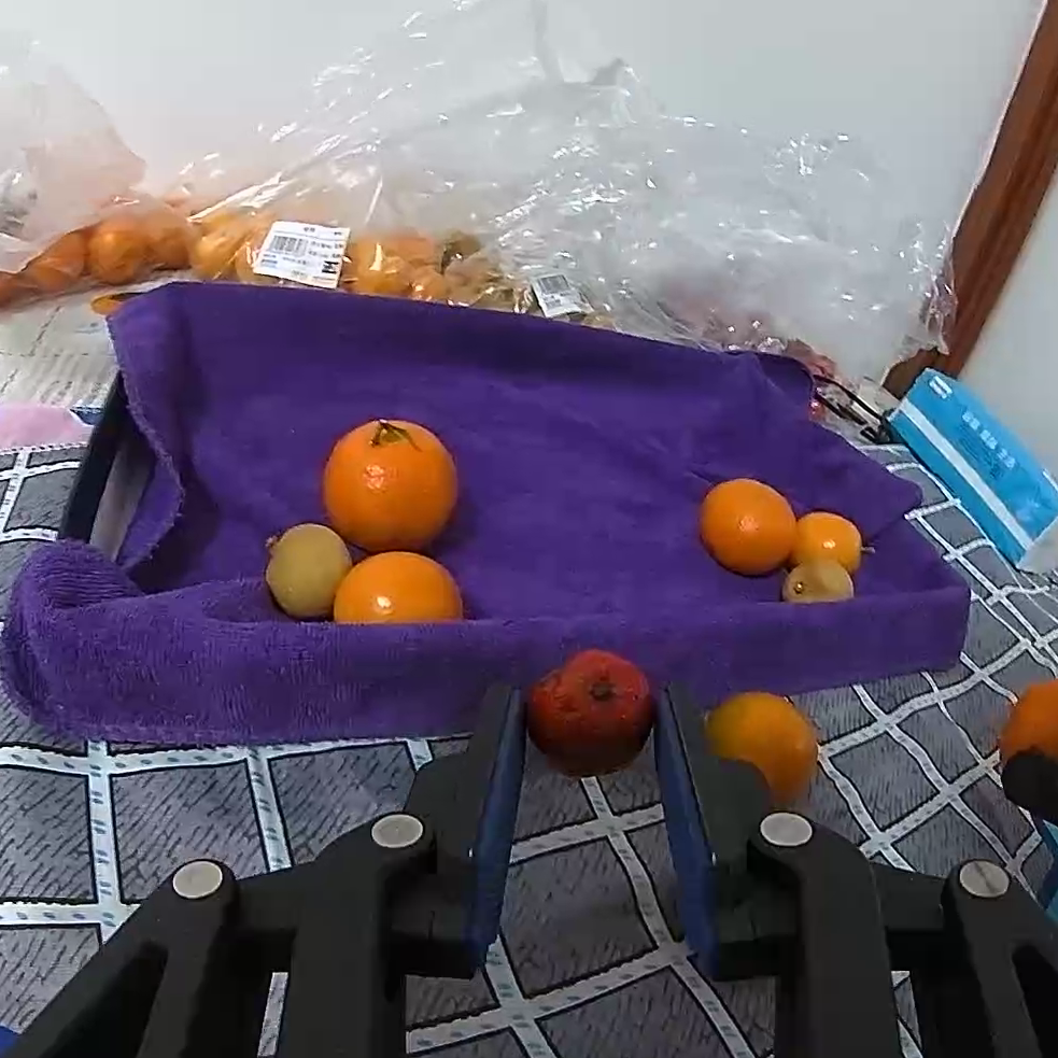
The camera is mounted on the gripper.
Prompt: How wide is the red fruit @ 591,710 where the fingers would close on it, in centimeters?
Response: 2.4 centimeters

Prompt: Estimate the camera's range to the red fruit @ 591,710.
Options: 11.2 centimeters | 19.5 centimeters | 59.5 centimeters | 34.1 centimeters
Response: 11.2 centimeters

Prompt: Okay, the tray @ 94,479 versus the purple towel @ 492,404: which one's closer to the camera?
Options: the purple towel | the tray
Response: the tray

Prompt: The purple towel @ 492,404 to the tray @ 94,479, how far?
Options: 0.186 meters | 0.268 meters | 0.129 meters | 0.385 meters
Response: 0.186 meters

